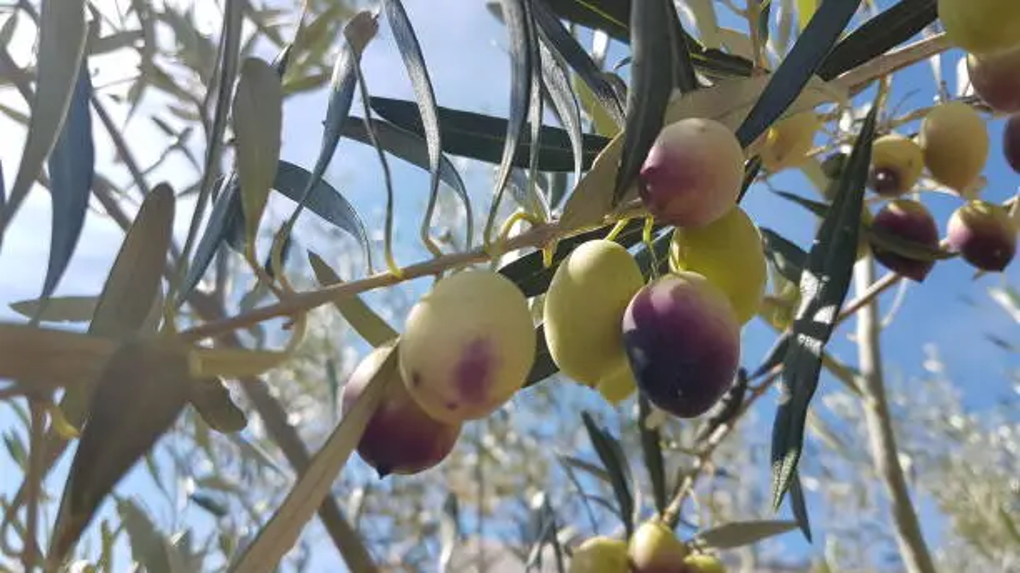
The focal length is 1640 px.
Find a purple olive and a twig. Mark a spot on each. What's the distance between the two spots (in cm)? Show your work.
Purple olive: at (682, 343), depth: about 24.9 cm
Twig: at (387, 279), depth: about 26.3 cm
Gap across the image: about 4.7 cm
Depth gap = 26.3 - 24.9 = 1.4 cm
Straight-line distance = sqrt(gap across the image^2 + depth gap^2) = sqrt(4.7^2 + 1.4^2) = 4.9 cm
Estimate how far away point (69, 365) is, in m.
0.22
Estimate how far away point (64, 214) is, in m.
0.27
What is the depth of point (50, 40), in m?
0.25
